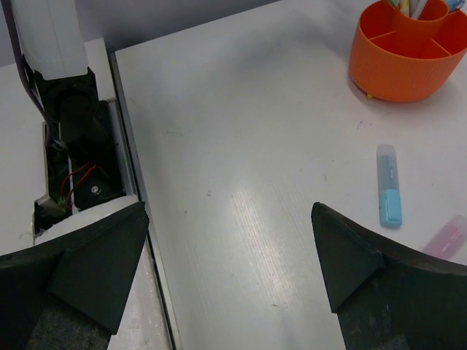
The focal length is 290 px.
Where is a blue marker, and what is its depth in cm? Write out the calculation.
Position in the image: (388, 181)
Edges: (379, 186), (397, 185)
Size in pixels = √((397 - 379)² + (186 - 185)²) = 18 px
True size ≈ 2.2 cm
Depth = focal length · true size / size in pixels = 290 · 2.2 / 18 = 35.4 cm
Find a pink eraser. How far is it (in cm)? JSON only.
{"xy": [448, 240], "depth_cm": 32.8}
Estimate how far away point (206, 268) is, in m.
0.344
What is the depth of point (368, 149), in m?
0.409
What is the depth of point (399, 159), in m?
0.397
